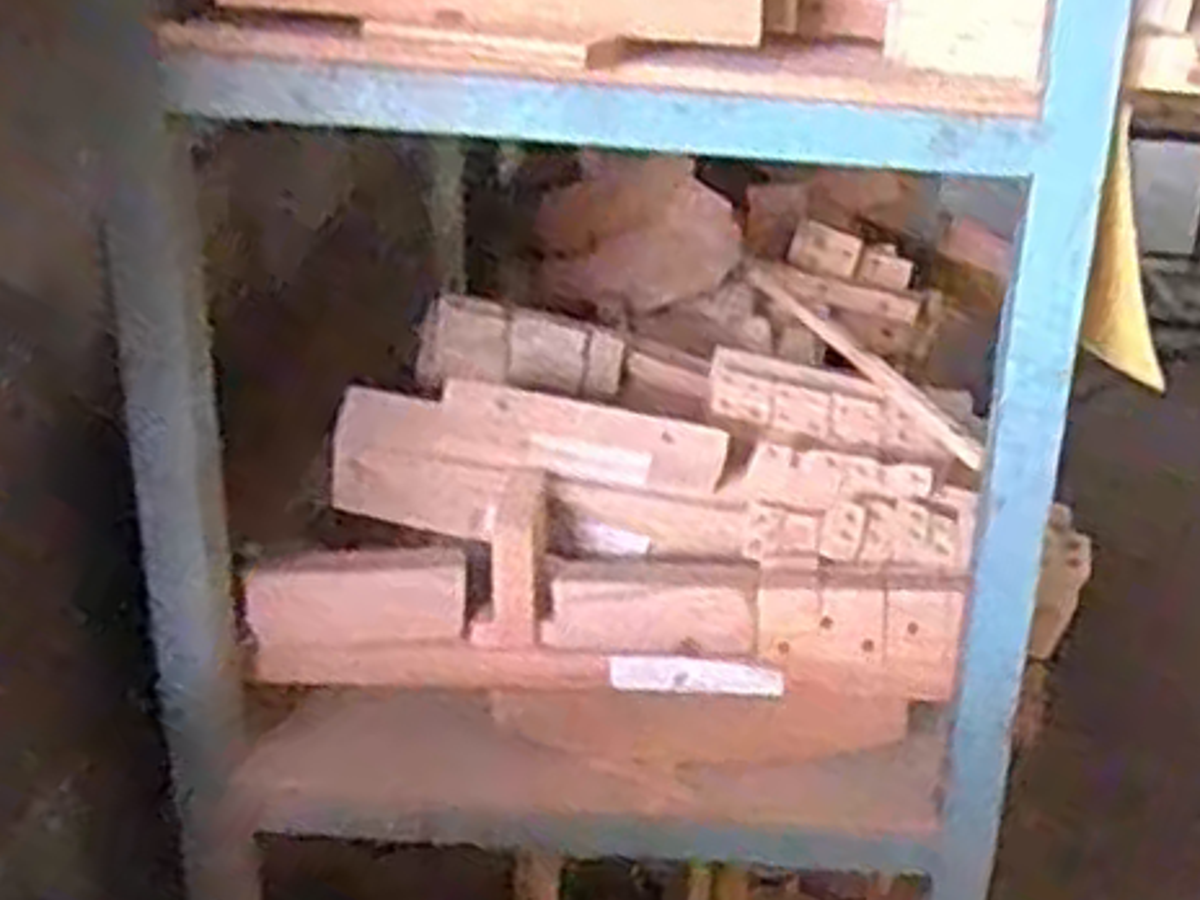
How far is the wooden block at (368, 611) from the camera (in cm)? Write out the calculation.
Edges: (244, 621), (467, 611)
Physical span ≈ 19.2 cm
Apparent span = √((467 - 244)² + (621 - 611)²) = 223 px
Focal length ≈ 1550 px
Depth = focal length · physical span / apparent span = 1550 · 19.2 / 223 = 133.5 cm
